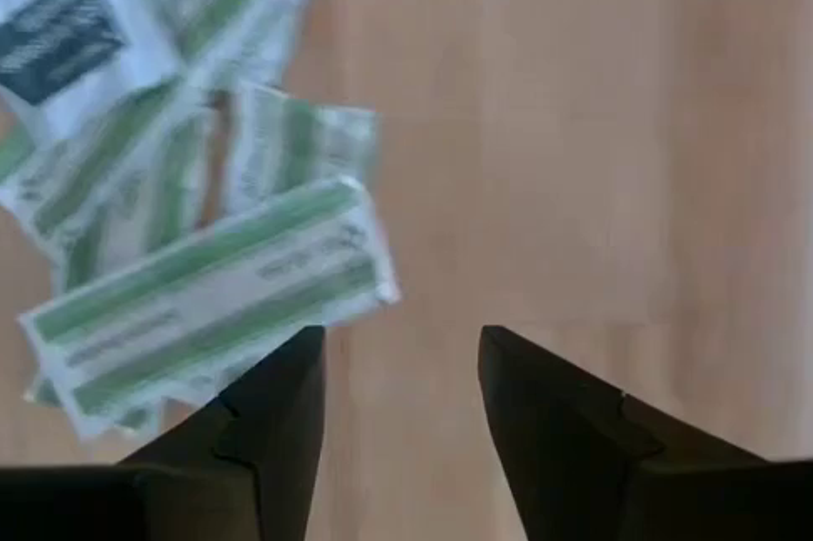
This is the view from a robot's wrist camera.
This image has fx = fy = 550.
Within the frame, could more equal-width items be lined up side by side to the right of the green-striped strip at column 15, row 149 than to its left?
a. no
b. yes
b.
Suppose the picture is reflected across a vertical line. Would the green-striped strip at column 15, row 149 then sit to the left or right of the green strip at column 290, row 305?
a. left
b. right
b.
If you rotated this photo by 180 degrees, would the green strip at column 290, row 305 be the higher of the two, compared with the green-striped strip at column 15, row 149?
a. yes
b. no
a.
Rotate this image 180 degrees: would the green-striped strip at column 15, row 149 then appear higher than the green strip at column 290, row 305?
a. no
b. yes
a.
